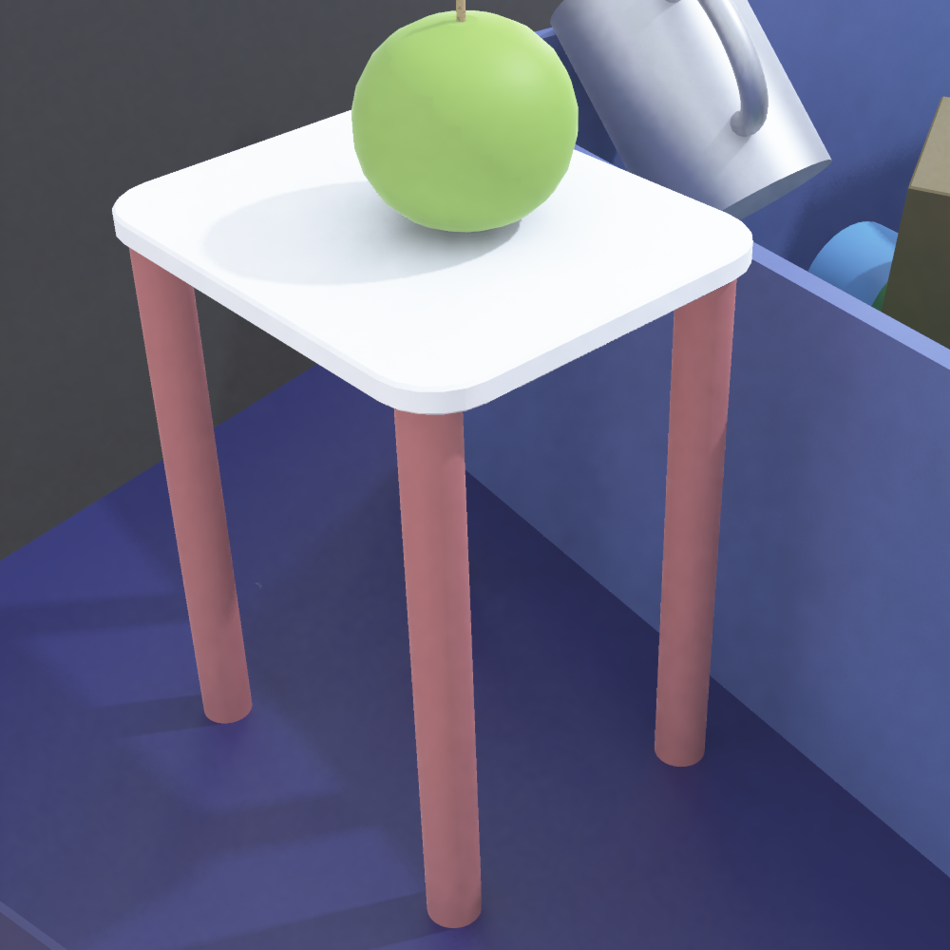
more distant of point (854,676) / point (865,170): point (865,170)
more distant of point (110,514) / point (856,714): point (110,514)
point (886,738) observed depth: 526 mm
distance camera to point (911,867): 526 mm
